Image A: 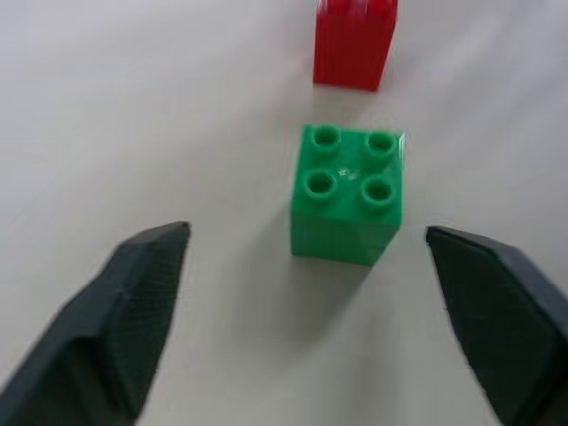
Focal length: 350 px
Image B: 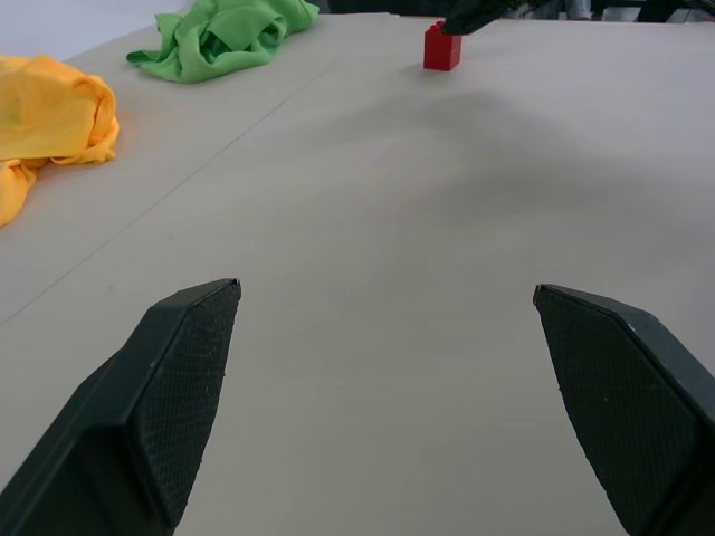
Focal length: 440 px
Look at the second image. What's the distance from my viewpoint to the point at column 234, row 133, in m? 0.408
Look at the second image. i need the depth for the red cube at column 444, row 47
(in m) 0.456
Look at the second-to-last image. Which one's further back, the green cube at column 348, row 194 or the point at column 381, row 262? point at column 381, row 262
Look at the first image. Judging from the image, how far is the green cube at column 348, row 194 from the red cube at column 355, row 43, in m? 0.087
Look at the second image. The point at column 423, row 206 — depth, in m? 0.289
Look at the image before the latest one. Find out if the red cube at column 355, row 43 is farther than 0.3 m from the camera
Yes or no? no
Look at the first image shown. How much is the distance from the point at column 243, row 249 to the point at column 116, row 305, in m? 0.076
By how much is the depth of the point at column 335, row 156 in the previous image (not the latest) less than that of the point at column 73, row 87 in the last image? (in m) 0.286
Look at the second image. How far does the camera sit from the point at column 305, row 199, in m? 0.311
